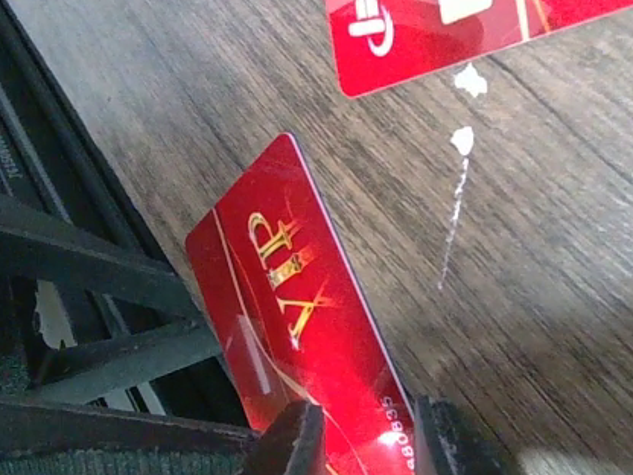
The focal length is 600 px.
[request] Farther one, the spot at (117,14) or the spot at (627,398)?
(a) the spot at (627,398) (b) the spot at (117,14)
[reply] (b) the spot at (117,14)
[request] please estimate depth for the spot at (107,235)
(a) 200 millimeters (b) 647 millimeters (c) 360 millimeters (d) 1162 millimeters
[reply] (a) 200 millimeters
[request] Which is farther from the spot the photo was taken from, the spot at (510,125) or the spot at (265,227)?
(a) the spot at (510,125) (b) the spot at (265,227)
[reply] (b) the spot at (265,227)
